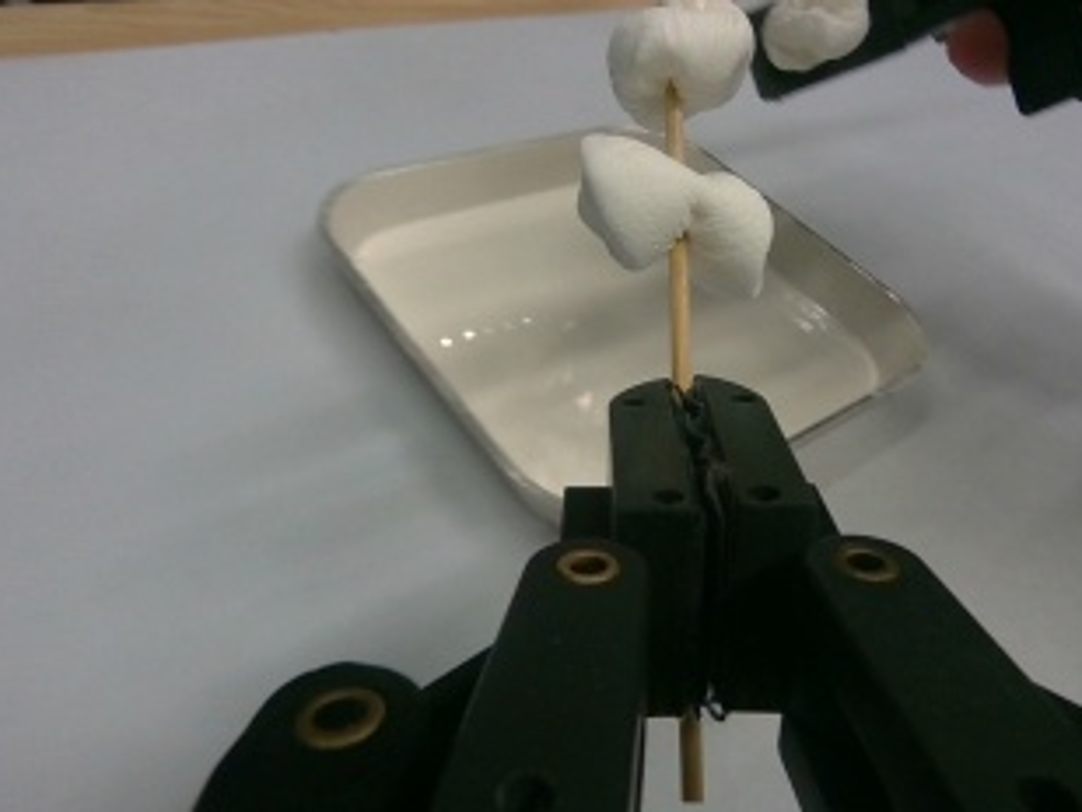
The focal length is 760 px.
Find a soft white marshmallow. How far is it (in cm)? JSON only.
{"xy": [684, 43], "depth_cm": 16.0}
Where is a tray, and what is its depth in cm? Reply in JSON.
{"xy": [530, 327], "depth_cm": 23.2}
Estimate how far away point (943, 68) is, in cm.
46.1
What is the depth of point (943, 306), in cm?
28.5
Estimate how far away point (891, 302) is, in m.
0.249
